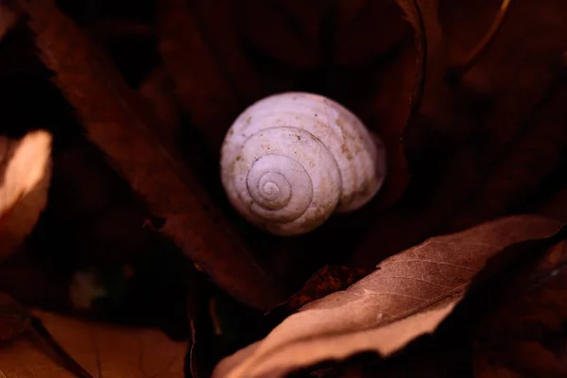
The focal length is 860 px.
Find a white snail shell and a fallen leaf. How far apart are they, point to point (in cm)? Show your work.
White snail shell: at (300, 163), depth ≈ 10.2 cm
Fallen leaf: at (325, 284), depth ≈ 9.2 cm
Difference across the image ≈ 1.4 cm
Depth difference = 10.2 - 9.2 = 1.0 cm
Distance = √(difference across the image² + depth difference²) = √(1.4² + 1.0²) = 1.7 cm
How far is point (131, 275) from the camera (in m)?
0.11
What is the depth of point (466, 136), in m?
0.10
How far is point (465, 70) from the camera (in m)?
0.10
